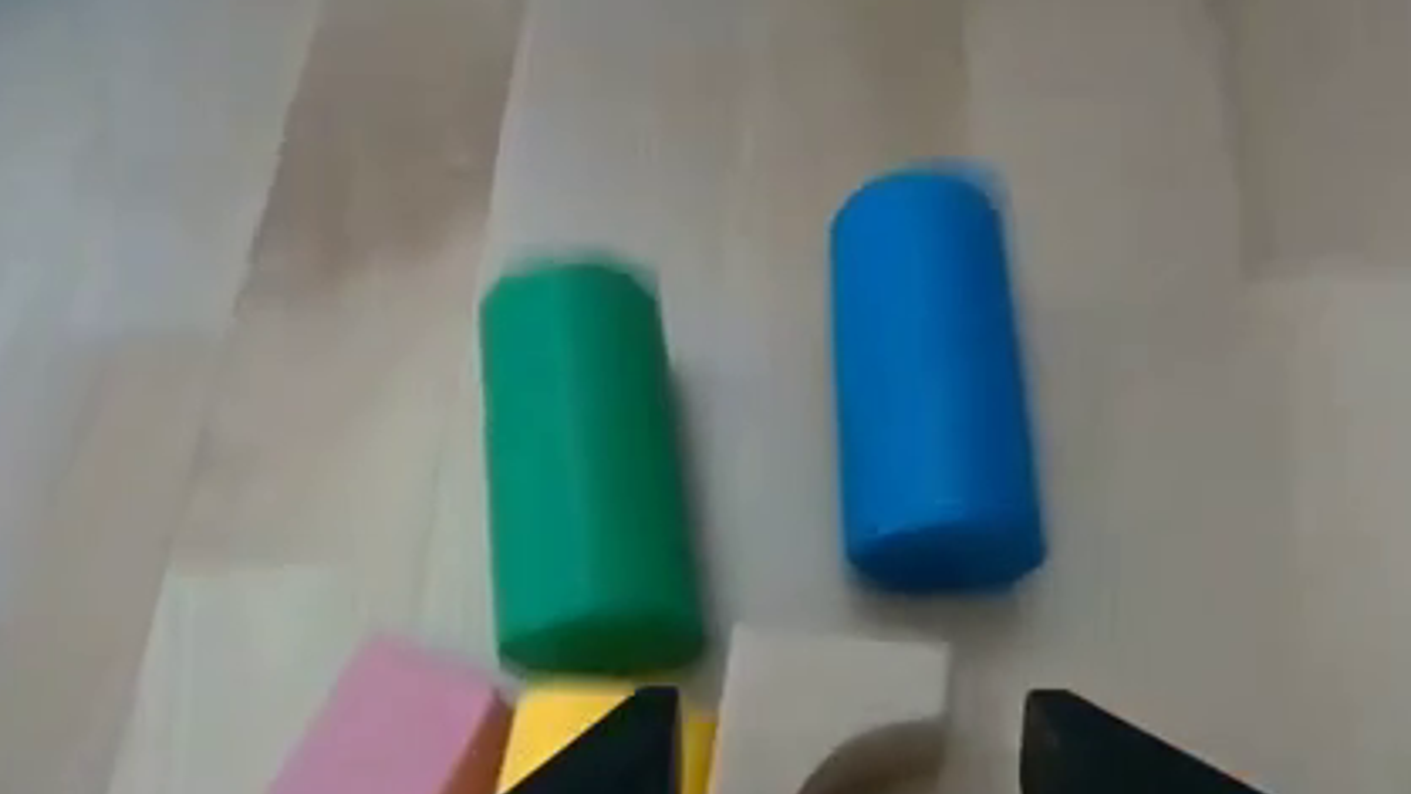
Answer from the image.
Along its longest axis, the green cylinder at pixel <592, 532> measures 2.5 in.
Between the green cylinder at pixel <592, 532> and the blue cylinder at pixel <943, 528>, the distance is 1.9 in.
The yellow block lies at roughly 5.6 in from the camera.
